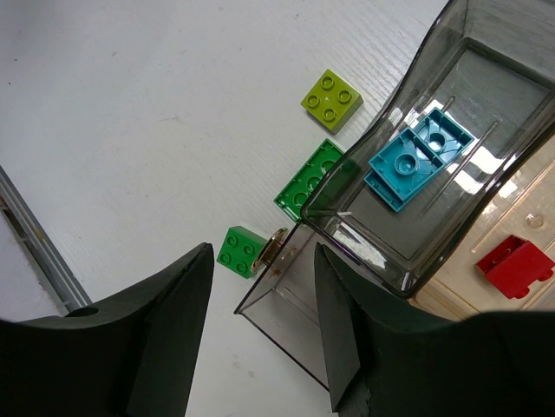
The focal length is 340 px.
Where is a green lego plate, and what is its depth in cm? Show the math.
Location: (296, 193)
Edge pixels: (284, 211), (338, 148)
Size in the image = sqrt((338 - 284)**2 + (211 - 148)**2) = 83 px
True size ~ 6.3 cm
Depth = focal length * true size / size in the image = 340 * 6.3 / 83 = 25.8 cm
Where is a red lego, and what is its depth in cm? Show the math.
Location: (515, 264)
Edge pixels: (495, 285), (538, 249)
Size in the image = sqrt((538 - 495)**2 + (285 - 249)**2) = 56 px
True size ~ 3.0 cm
Depth = focal length * true size / size in the image = 340 * 3.0 / 56 = 18.2 cm
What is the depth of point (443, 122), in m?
0.212
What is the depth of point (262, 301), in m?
0.290
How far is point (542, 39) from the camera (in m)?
0.183
